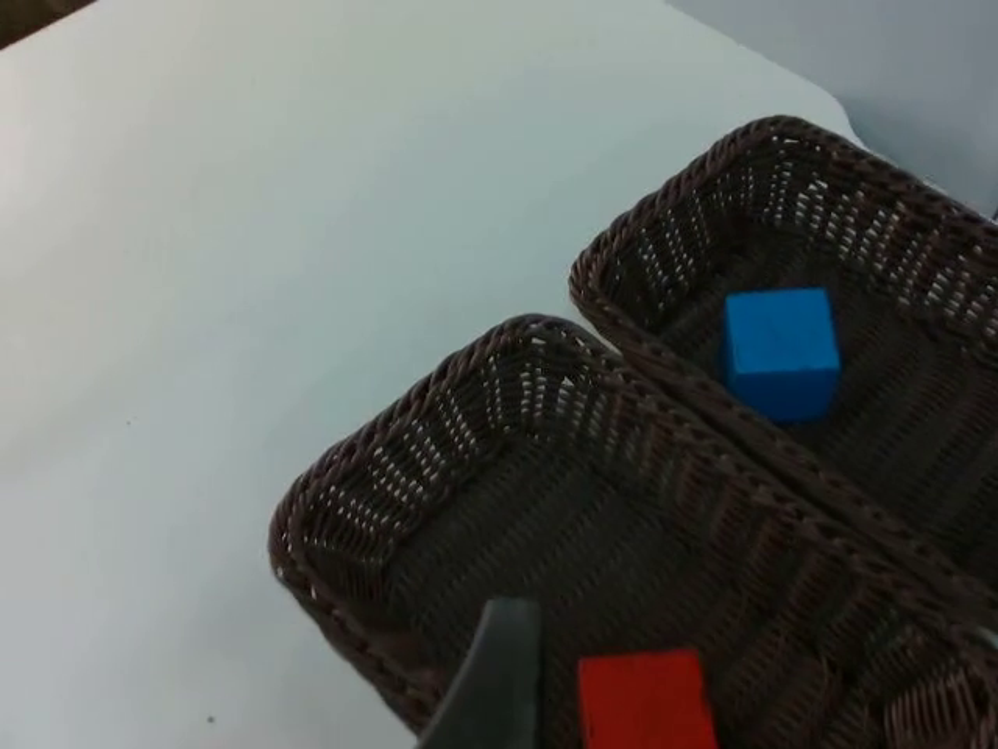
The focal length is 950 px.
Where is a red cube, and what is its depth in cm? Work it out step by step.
Position in the image: (643, 704)
Edge pixels: (580, 704), (705, 698)
Size in the image = √((705 - 580)² + (704 - 698)²) = 125 px
True size ≈ 5.0 cm
Depth = focal length · true size / size in the image = 950 · 5.0 / 125 = 38.0 cm
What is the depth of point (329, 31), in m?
0.725
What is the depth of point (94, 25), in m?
0.737
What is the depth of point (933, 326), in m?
0.537
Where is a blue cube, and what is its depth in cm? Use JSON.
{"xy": [778, 351], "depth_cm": 47.1}
